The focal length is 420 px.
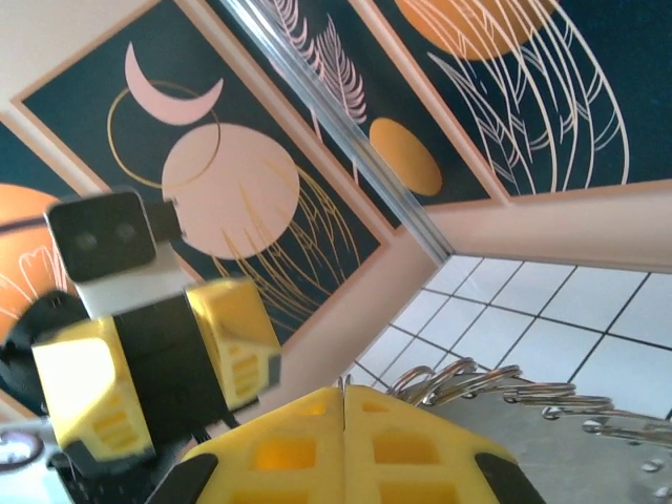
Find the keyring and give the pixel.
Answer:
[471, 380]

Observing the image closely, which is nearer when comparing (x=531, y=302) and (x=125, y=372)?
(x=125, y=372)

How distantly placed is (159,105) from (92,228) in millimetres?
616

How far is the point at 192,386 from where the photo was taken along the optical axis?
200 millimetres

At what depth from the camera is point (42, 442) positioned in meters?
0.30

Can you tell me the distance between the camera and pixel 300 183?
0.82 m

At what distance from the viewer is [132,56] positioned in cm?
71.0

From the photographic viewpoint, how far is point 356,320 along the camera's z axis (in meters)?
0.87

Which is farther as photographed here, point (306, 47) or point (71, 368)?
point (306, 47)

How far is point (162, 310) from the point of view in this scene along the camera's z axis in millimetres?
206

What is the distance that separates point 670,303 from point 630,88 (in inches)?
9.16

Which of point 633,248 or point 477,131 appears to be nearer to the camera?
point 633,248

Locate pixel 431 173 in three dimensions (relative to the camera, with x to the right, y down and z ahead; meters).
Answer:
(0.172, -0.149, 0.748)

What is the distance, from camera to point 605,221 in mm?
522

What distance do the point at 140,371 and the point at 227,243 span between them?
1.979 ft

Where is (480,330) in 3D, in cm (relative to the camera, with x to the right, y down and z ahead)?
(21.9, 11.2, 62.6)

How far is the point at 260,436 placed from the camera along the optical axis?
0.230 feet

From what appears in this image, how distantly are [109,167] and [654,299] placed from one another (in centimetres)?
81.2
